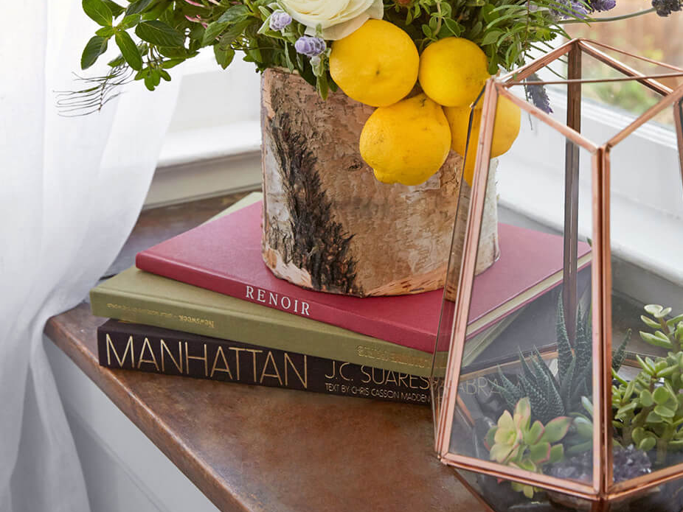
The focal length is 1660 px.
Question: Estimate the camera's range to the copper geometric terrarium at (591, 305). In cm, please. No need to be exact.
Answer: 90 cm

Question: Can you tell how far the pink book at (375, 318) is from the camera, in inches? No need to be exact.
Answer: 42 in

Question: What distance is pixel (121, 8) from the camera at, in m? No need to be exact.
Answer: 1.04 m

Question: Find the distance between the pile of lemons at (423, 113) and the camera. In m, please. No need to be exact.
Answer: 1.00 m

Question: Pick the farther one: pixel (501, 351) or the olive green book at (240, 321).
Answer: The olive green book at (240, 321)

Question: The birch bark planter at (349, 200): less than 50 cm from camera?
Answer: No

